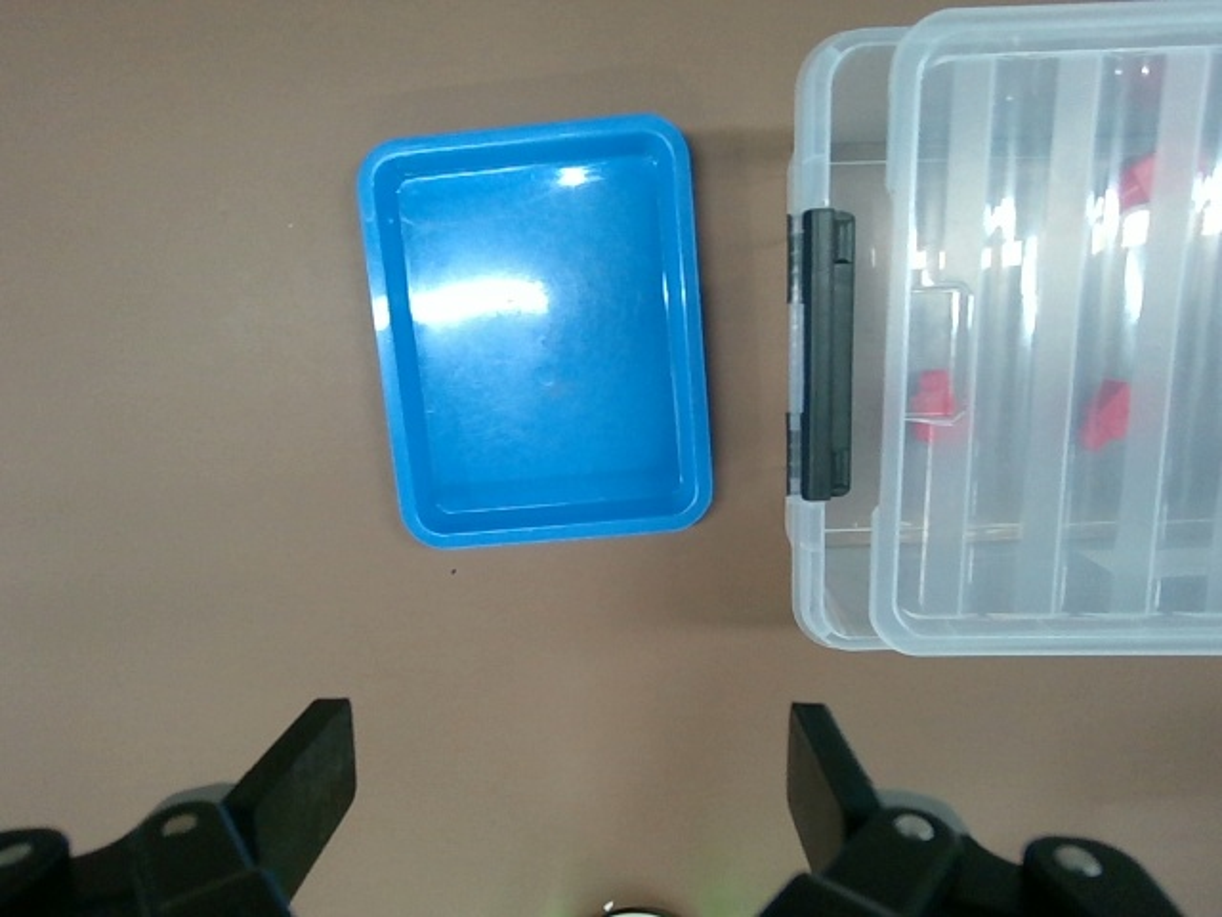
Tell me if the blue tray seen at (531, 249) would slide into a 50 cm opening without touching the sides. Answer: Yes
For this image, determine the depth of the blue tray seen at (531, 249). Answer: Approx. 0.614 m
